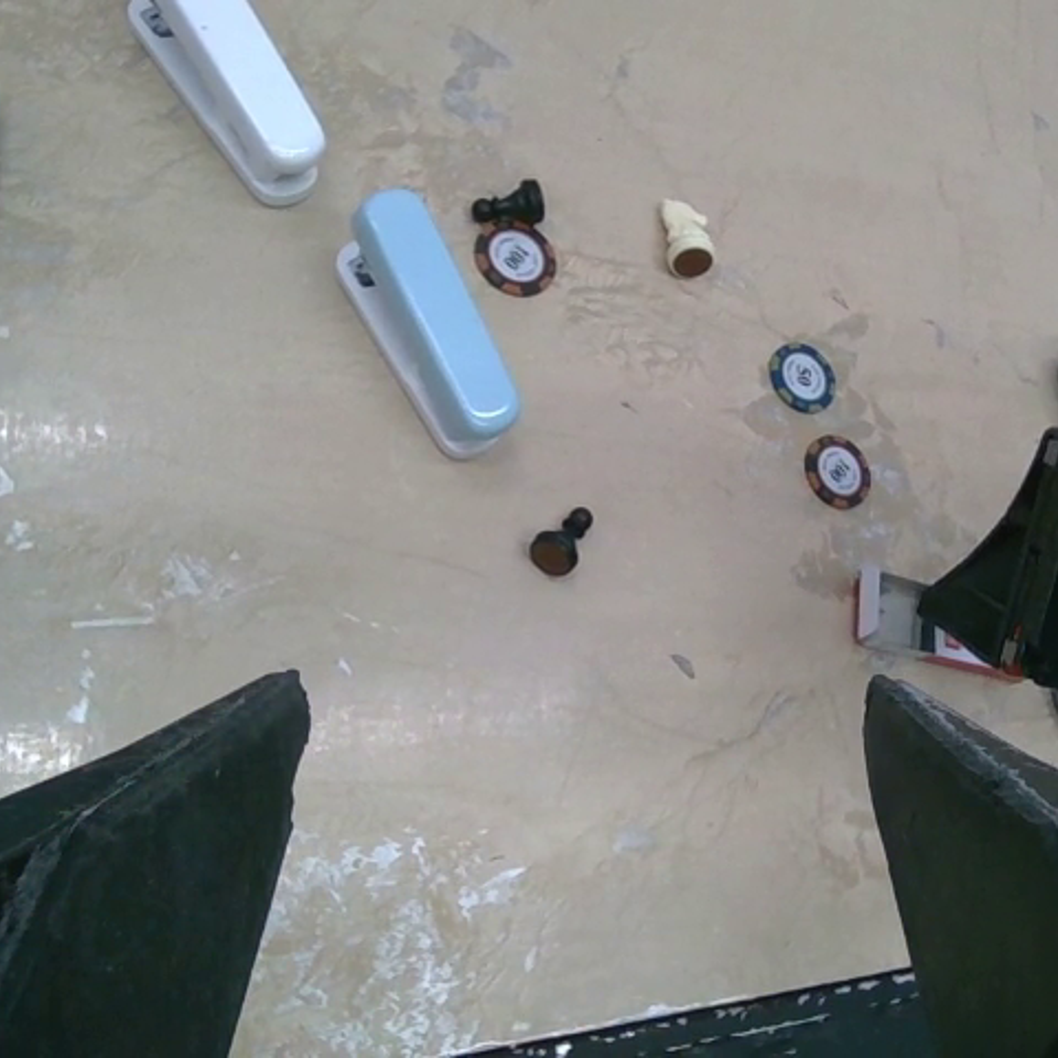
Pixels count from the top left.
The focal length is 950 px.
> Determine the length of the light blue stapler at pixel (397, 270).
(A) 104 mm
(B) 192 mm
A
> I'd like the distance from the camera to the light blue stapler at pixel (397, 270).
(A) 166 mm
(B) 802 mm
(C) 1765 mm
(D) 365 mm
D
